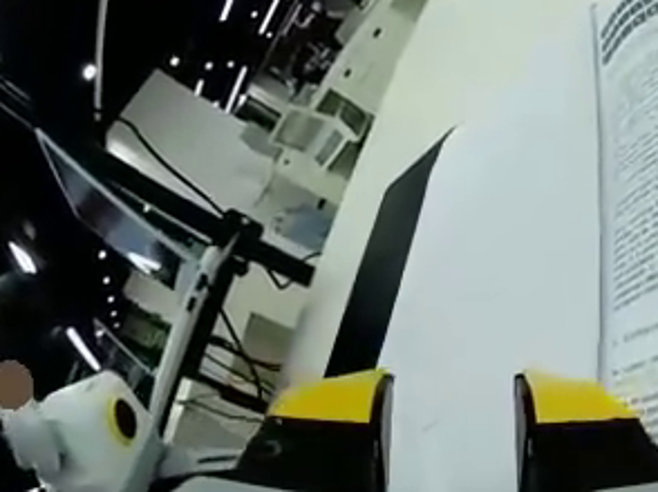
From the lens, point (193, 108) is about 463.5 cm away.
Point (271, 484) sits 7.0 cm from the camera.
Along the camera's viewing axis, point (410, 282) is 31.3 cm out.
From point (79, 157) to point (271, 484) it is 50.5 cm.
